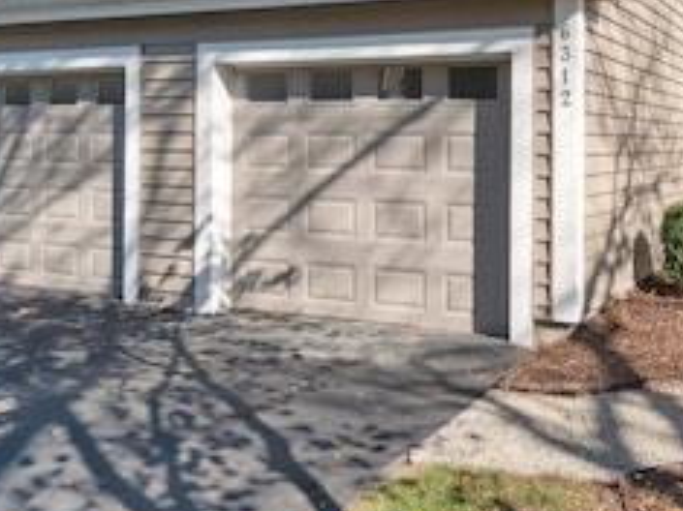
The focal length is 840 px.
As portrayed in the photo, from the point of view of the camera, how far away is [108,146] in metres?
9.21

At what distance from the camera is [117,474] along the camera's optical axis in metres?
4.72

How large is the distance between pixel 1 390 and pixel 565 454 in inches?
151

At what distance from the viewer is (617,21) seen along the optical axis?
697 cm

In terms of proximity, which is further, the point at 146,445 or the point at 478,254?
the point at 478,254

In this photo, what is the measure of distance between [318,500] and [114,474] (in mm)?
1121

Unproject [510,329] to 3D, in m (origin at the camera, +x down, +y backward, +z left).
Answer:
(0.59, -6.70, -1.37)

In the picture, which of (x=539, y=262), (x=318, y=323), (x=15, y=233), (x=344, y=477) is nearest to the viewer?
(x=344, y=477)

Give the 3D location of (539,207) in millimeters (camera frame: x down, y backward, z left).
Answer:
(-377, -6445, -1561)

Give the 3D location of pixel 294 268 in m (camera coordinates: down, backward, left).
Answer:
(0.09, -7.95, 0.37)

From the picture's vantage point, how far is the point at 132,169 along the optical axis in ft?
28.7

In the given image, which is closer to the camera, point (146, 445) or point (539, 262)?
point (146, 445)

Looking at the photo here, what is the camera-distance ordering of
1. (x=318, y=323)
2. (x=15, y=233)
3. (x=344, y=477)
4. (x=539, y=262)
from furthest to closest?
1. (x=15, y=233)
2. (x=318, y=323)
3. (x=539, y=262)
4. (x=344, y=477)

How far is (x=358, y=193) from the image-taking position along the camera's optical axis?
7490 mm

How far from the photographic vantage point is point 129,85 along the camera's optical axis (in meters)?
8.71

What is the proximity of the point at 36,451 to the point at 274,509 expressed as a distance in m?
1.62

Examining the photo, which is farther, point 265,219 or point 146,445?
point 265,219

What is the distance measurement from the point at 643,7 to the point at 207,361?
515cm

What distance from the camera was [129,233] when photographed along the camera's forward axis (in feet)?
29.0

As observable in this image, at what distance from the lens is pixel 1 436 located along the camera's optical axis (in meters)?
5.41

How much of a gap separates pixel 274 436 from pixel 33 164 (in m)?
5.94

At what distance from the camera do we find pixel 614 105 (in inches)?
278

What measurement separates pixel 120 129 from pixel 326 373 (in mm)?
4125
